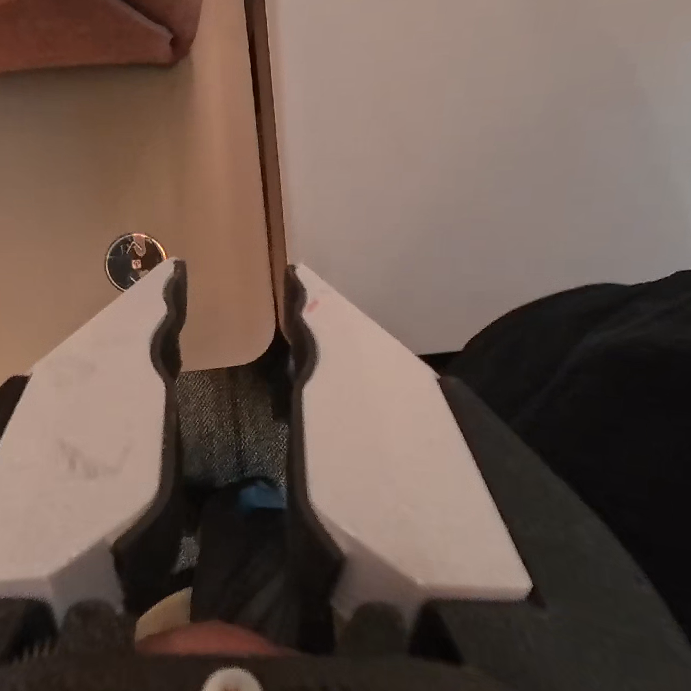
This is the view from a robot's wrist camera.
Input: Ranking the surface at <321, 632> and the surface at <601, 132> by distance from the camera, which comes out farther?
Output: The surface at <601, 132>.
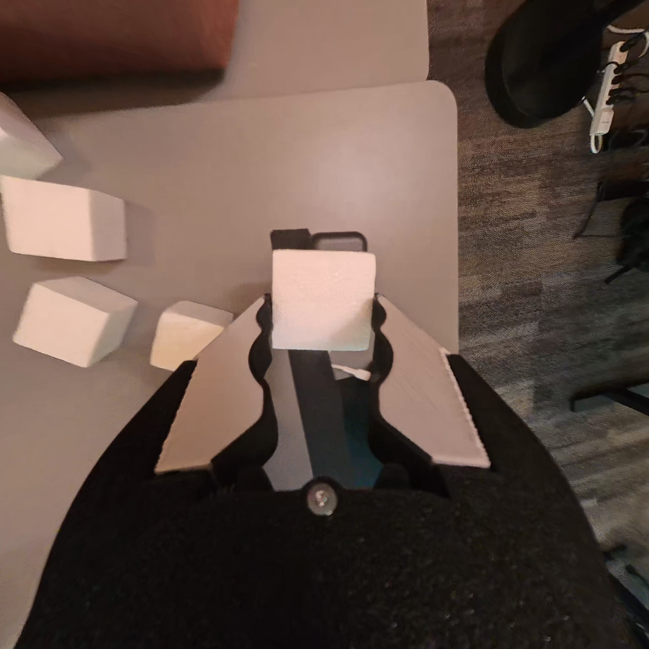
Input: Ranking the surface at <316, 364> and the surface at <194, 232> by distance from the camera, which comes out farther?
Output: The surface at <316, 364>.
